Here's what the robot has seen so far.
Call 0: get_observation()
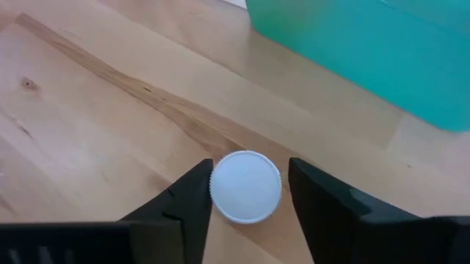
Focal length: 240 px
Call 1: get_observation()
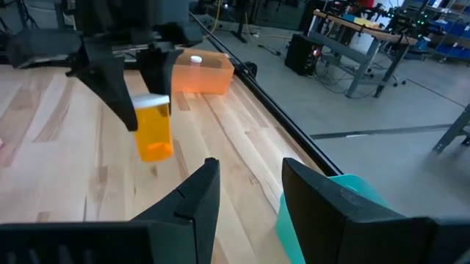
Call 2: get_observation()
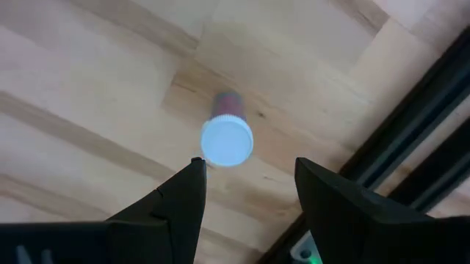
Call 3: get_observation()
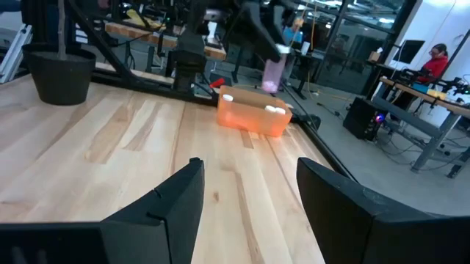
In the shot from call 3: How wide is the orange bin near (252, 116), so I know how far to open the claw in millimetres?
Somewhere near 182mm.
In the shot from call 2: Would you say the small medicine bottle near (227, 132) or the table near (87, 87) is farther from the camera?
The table lies farther out.
